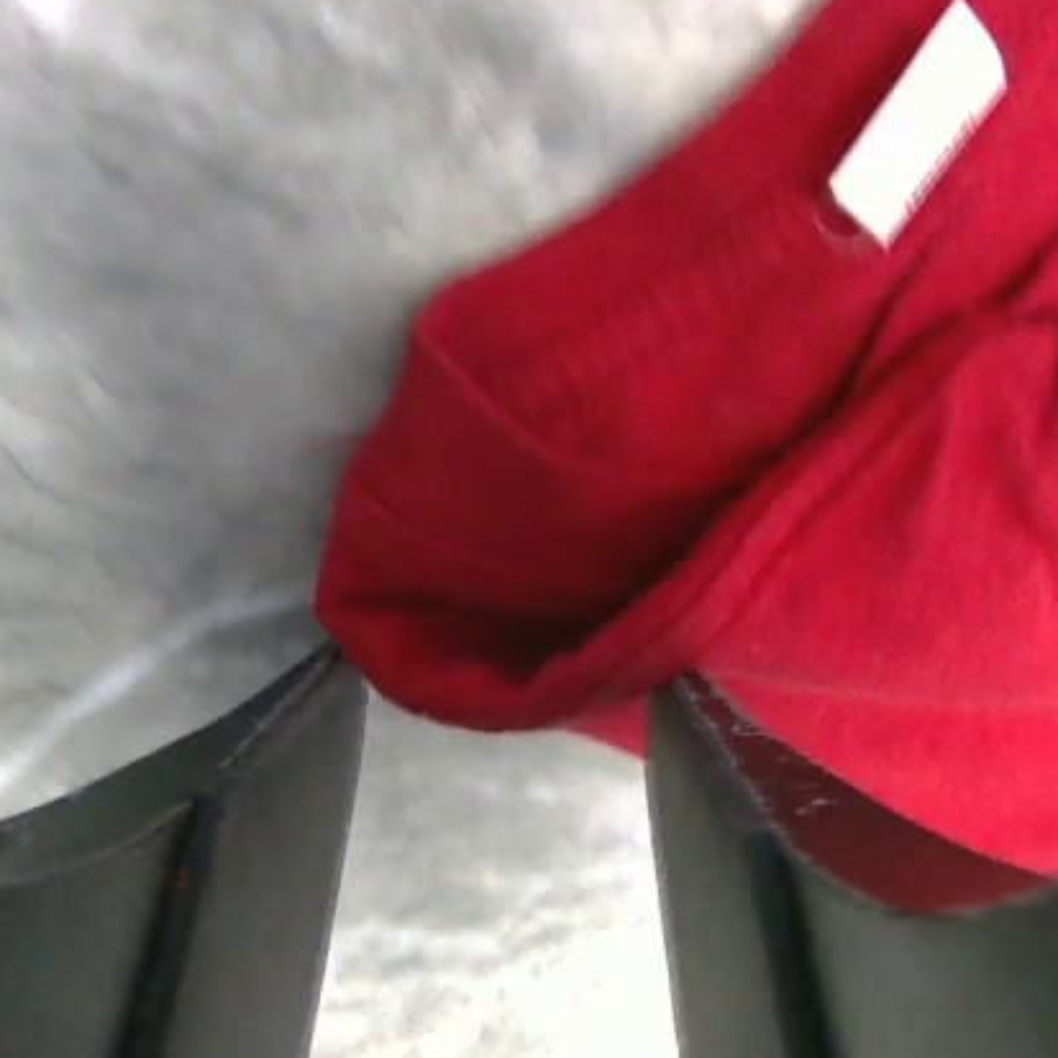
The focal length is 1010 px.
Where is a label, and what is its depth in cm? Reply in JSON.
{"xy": [951, 80], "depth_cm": 13.0}
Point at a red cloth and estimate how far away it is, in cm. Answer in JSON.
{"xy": [992, 500], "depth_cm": 15.9}
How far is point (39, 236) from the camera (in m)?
0.10
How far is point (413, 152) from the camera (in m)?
0.12
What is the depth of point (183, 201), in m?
0.11
